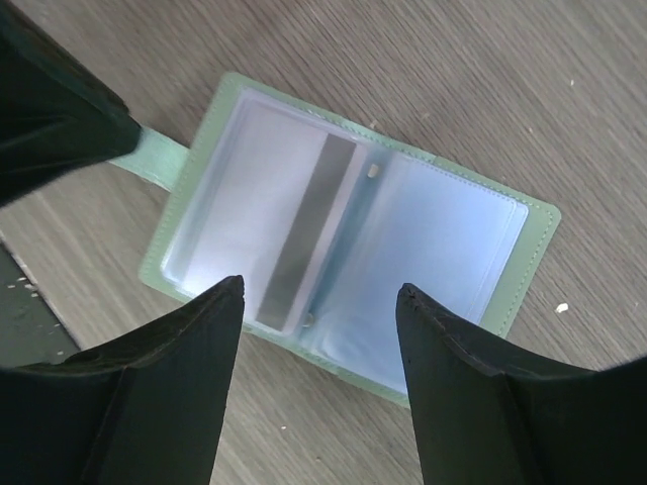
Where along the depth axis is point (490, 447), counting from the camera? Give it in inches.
2.6
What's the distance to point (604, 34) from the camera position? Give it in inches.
6.5
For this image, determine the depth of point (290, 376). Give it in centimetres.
18.1
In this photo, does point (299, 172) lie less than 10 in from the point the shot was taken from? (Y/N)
Y
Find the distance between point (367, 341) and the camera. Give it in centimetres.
17.3
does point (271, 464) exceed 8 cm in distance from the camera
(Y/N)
Y
